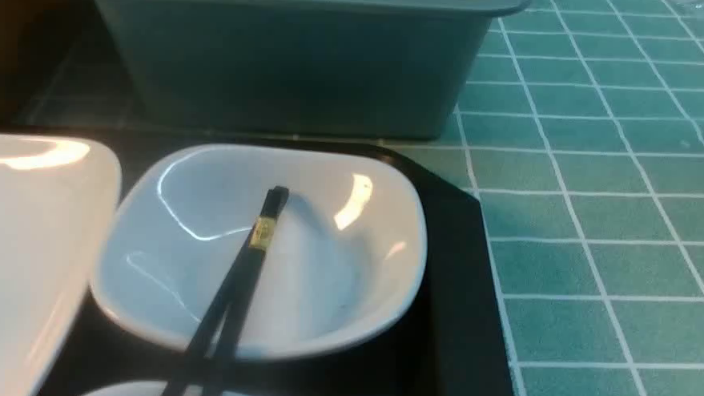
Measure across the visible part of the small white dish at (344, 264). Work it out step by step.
True size ≈ 12.4 cm
Edges: (109, 239), (424, 267)
Size in the image = √((424 − 109)² + (267 − 239)²) = 316 px
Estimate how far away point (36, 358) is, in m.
0.247
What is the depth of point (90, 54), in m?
0.453
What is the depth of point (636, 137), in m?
0.427
